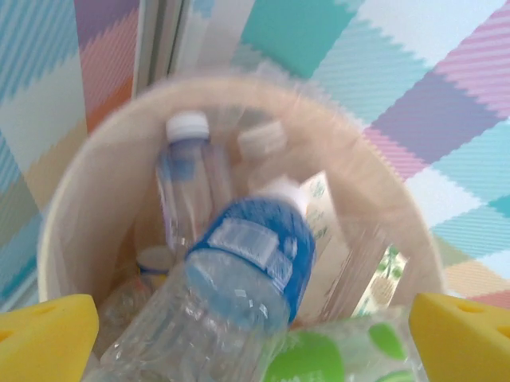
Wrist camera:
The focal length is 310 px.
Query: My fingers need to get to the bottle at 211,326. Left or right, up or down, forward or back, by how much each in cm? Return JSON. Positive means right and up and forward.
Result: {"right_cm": -1.9, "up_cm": -5.1, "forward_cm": 3.7}
